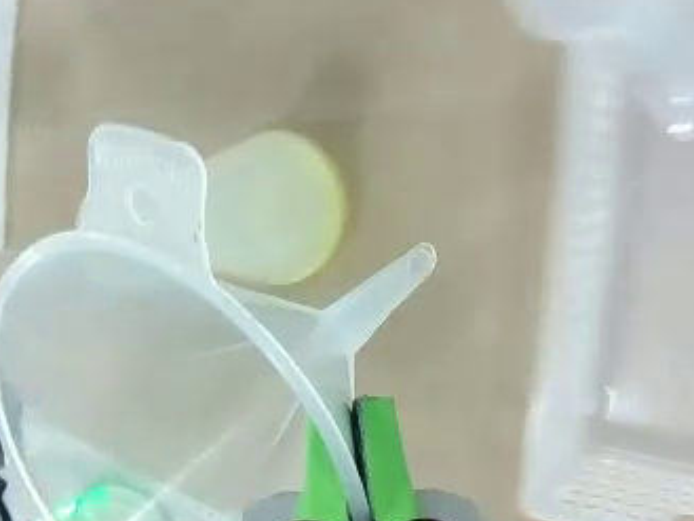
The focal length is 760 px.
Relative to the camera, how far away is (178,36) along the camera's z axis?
572 millimetres

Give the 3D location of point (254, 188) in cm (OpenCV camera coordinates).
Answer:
(-6.6, -5.1, 53.6)

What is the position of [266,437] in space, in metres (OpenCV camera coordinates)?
(-0.018, 0.041, 0.172)

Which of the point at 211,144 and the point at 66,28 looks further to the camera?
the point at 66,28

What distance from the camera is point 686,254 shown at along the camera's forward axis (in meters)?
0.392

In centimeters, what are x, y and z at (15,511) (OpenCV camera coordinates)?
(-41.7, 31.9, 86.5)

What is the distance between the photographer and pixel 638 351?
0.413 meters

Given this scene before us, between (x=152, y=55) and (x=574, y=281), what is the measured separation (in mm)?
391

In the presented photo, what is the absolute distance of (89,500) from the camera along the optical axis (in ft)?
0.568

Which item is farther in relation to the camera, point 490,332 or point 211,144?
point 211,144

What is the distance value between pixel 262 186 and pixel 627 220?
0.252 meters

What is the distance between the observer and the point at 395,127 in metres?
0.480

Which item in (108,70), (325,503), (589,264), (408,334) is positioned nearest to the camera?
(325,503)

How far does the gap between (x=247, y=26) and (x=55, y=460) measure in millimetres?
423

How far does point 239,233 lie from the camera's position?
1.800 ft

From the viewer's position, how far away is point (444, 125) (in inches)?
18.21

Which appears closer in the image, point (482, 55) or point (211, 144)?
point (482, 55)

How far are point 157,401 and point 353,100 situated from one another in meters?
0.356

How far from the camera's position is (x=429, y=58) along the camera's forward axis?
1.513ft

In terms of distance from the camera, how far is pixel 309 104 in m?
0.513

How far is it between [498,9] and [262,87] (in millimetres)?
183

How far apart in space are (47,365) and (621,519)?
0.312 meters

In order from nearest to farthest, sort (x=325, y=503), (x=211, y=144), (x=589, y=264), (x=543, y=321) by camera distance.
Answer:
1. (x=325, y=503)
2. (x=589, y=264)
3. (x=543, y=321)
4. (x=211, y=144)
